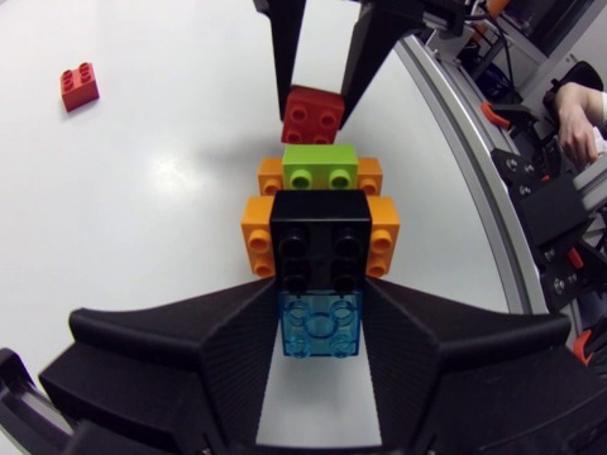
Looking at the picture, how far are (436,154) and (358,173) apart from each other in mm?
168

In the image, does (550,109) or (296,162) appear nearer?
(296,162)

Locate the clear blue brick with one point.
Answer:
[320,325]

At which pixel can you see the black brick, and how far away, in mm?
(320,240), 100 mm

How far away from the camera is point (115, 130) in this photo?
16.5 cm

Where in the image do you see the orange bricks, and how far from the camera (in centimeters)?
(258, 234), 10.5 centimeters

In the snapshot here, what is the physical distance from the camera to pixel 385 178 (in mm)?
214

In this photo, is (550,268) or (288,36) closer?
(288,36)

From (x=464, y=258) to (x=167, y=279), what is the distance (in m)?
0.212

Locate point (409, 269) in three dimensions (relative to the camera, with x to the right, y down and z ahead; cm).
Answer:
(7.1, 3.0, 18.5)

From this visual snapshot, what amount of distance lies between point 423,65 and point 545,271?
0.881 ft

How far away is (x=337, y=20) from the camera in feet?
1.093

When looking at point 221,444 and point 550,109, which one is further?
point 550,109

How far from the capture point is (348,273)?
0.101 metres

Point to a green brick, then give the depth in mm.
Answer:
(320,161), 120 mm

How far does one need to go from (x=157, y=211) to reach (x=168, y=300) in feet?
0.170

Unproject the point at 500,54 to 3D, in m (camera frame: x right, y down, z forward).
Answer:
(2.080, -1.796, 2.097)

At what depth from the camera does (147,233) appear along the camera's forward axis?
0.146 m

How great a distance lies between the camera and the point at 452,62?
29.1 centimetres

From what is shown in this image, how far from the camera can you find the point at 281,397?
0.426 feet

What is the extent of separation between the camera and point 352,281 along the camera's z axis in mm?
101
